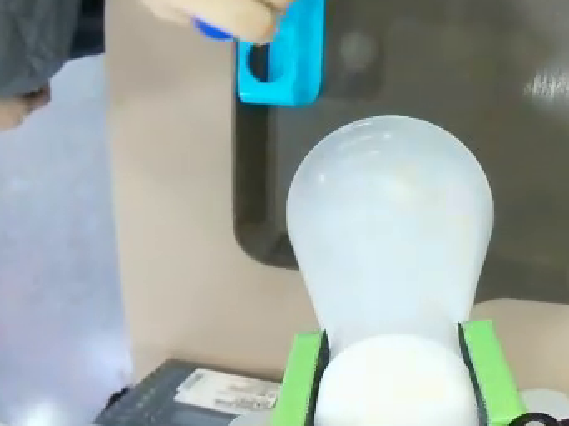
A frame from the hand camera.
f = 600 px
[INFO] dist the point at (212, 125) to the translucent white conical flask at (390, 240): 31.9 cm
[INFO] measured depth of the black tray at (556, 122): 38.4 cm
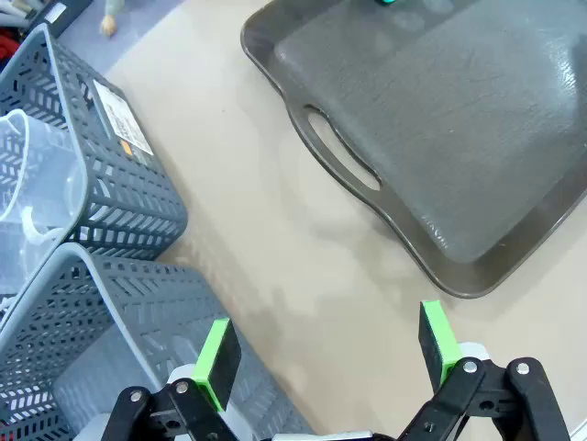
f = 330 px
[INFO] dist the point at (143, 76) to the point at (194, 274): 22.3 cm
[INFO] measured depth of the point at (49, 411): 27.6 cm
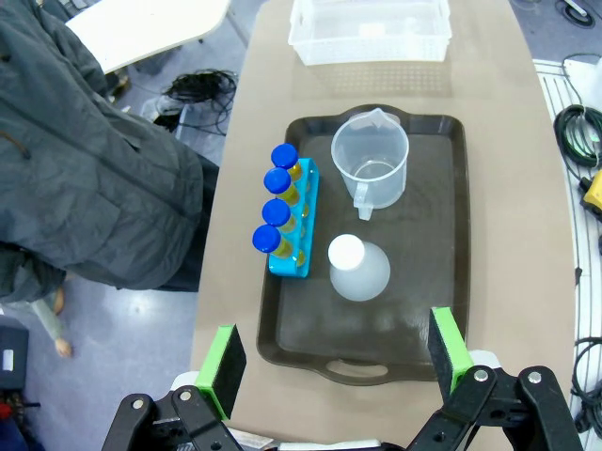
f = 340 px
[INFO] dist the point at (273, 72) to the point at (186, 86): 141.8 cm
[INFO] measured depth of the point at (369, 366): 44.0 cm
